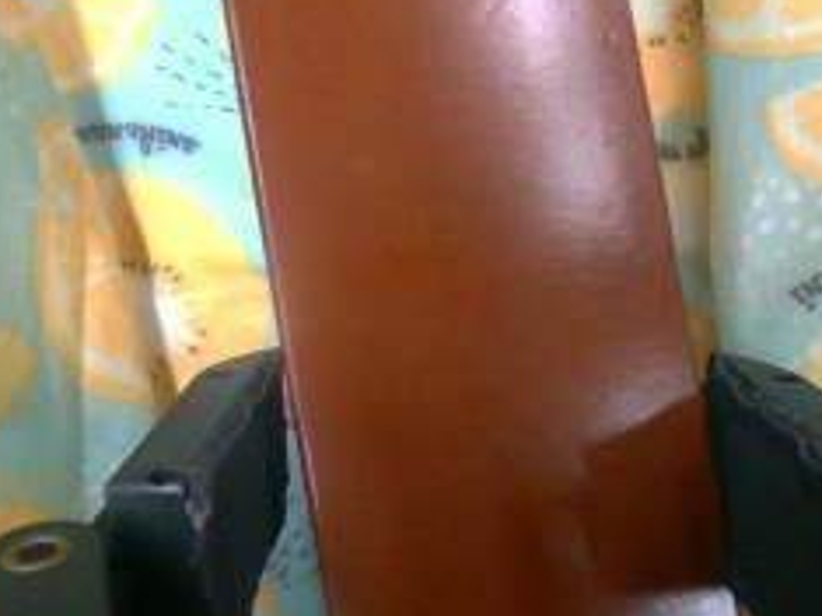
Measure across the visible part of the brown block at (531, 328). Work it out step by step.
Actual size ≈ 4.6 cm
Endpoints: (289, 373), (681, 301)
Size in pixels = √((681 − 289)² + (373 − 301)²) = 399 px
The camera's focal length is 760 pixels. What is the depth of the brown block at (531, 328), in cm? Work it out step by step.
Distance = focal length × actual size ÷ size in pixels = 760 × 4.6 ÷ 399 = 8.8 cm
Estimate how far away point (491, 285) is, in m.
0.088
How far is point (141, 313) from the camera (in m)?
0.129
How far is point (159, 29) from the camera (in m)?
0.135
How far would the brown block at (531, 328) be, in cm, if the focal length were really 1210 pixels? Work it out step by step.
Distance = focal length × actual size ÷ size in pixels = 1210 × 4.6 ÷ 399 = 13.9 cm
